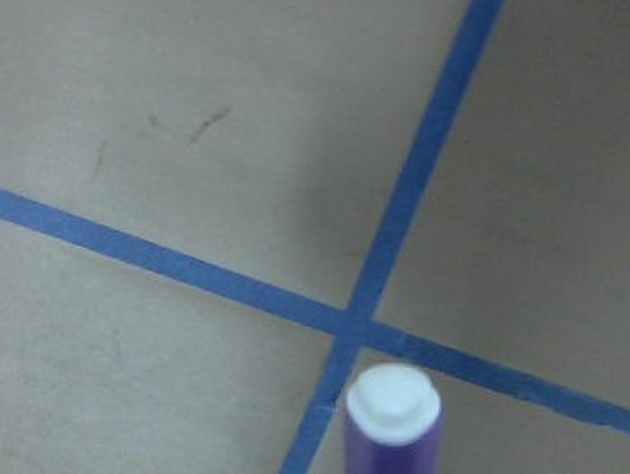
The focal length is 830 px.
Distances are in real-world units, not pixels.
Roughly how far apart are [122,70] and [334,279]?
0.099m

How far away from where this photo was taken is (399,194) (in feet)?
0.916

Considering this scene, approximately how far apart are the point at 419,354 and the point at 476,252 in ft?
0.138

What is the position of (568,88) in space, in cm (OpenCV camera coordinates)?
(8.2, -4.8, 26.9)

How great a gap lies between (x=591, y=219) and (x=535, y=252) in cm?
2.1

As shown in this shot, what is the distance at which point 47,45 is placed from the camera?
26.8 centimetres

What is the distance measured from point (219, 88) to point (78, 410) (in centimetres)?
12.8

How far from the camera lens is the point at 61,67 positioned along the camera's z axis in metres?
0.270

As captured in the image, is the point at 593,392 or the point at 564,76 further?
the point at 593,392

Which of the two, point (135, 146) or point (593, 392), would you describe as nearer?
point (135, 146)

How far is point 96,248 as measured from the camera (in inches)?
11.24

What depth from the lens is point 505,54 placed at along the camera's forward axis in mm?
267

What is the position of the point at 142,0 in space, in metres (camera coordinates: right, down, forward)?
(-0.054, -0.074, 0.264)

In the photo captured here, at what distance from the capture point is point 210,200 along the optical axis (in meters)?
0.281

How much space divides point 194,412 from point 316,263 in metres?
0.072

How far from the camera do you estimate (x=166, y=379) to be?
298 millimetres

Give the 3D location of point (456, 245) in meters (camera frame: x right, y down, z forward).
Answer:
(0.048, 0.003, 0.284)

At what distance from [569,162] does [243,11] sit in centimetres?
11.7

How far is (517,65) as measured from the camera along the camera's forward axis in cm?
26.7

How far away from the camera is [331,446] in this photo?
305 mm

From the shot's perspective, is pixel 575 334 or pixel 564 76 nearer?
pixel 564 76
